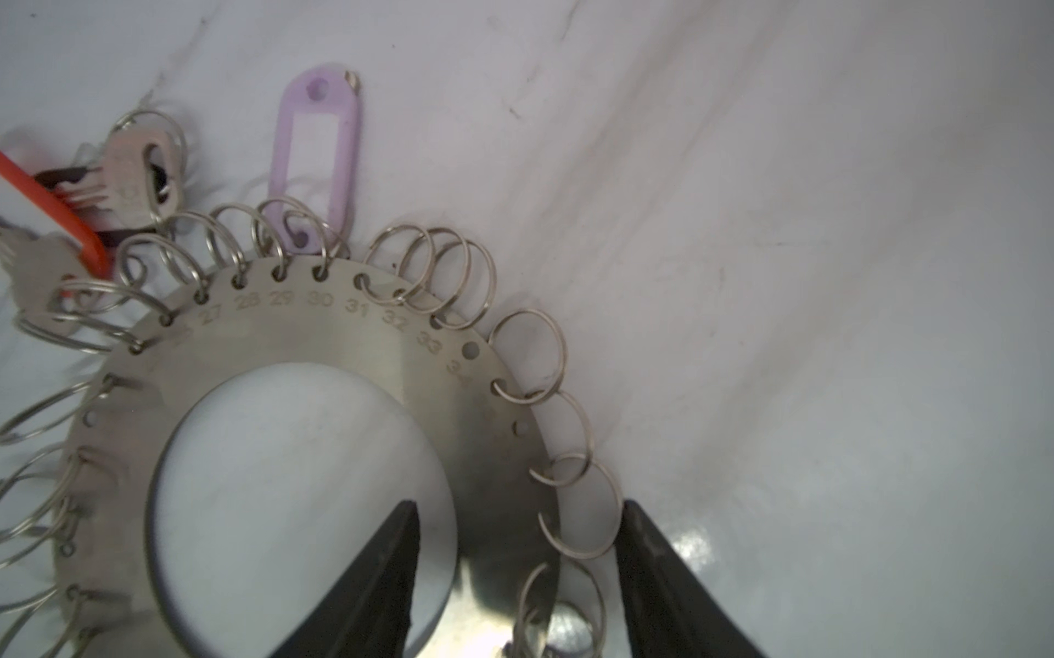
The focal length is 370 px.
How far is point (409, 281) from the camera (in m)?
0.10
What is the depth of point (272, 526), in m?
0.10
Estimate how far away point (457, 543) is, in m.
0.10
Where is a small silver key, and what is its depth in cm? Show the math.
Pixel: (115, 186)
Opposite edges: (102, 153), (164, 218)
Span in the image = sqrt((164 - 102)^2 + (218 - 153)^2) = 90 px
Real span ≈ 2.5 cm
Distance = focal length * real span / span in the image = 370 * 2.5 / 90 = 10.3 cm
